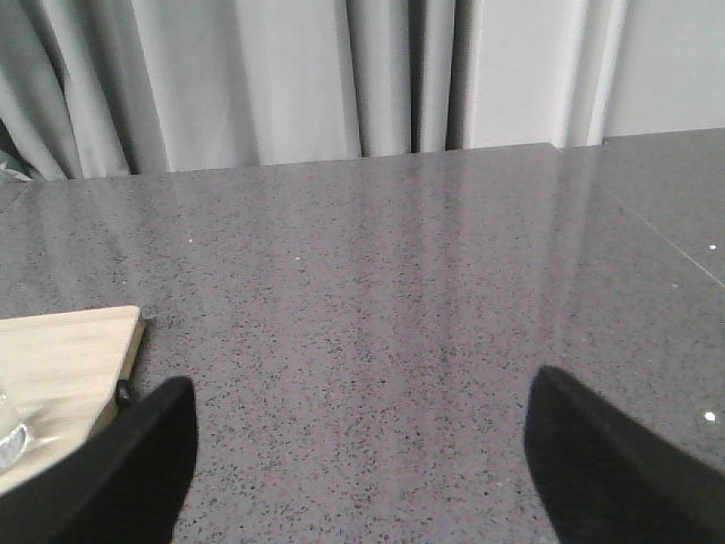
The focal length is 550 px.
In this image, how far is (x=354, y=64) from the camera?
2.249 feet

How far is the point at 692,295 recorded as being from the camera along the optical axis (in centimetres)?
45.2

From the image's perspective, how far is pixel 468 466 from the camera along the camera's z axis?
0.317 metres

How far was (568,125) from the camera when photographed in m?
0.744

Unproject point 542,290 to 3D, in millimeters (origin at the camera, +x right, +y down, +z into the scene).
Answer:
(146, 26, 465)

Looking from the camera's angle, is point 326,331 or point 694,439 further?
point 326,331

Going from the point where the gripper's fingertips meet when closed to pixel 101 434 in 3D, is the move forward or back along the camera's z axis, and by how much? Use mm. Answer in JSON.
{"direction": "back", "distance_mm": 29}

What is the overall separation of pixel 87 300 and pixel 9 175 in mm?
329

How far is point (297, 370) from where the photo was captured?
0.391 meters

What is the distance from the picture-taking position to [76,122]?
68.2cm

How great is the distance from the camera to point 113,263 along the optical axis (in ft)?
1.728

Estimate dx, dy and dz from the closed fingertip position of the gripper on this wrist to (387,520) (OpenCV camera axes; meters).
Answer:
(0.010, 0.104, 0.173)

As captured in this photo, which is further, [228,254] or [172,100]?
[172,100]

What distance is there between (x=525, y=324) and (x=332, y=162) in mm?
392

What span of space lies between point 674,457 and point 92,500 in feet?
0.265

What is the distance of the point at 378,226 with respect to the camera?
57.7 centimetres

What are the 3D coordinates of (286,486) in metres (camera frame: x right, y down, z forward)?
(-0.045, 0.126, 0.310)

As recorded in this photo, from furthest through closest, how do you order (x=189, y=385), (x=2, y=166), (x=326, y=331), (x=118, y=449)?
(x=2, y=166) → (x=326, y=331) → (x=189, y=385) → (x=118, y=449)

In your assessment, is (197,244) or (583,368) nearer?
(583,368)

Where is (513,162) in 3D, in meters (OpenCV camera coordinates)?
(0.187, -0.124, 0.709)

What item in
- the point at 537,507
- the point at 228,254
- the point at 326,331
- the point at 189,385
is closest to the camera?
the point at 189,385

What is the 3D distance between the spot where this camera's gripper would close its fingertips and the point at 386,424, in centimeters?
23.9

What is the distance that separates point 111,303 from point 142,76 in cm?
31.9

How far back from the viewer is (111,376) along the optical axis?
365 millimetres

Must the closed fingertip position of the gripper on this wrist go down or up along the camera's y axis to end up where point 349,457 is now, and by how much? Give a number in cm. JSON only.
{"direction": "down", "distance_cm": 8.3}

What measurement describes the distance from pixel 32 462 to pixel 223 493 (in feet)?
0.349

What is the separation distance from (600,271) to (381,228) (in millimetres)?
212
